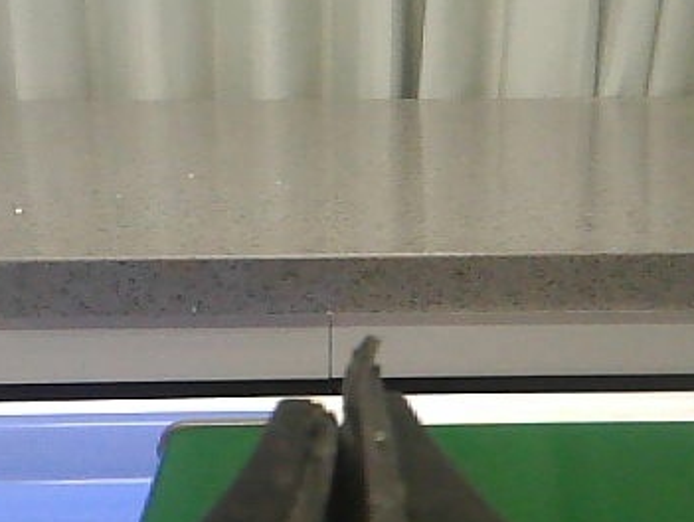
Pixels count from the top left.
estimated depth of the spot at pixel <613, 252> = 60.2 centimetres.
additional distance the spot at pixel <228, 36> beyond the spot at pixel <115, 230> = 49.8 centimetres.
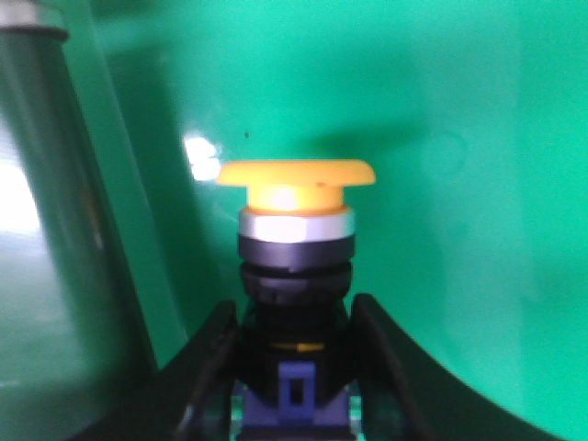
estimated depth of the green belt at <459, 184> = 14.8 centimetres.
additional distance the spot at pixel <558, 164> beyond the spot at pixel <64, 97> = 5.9 centimetres.
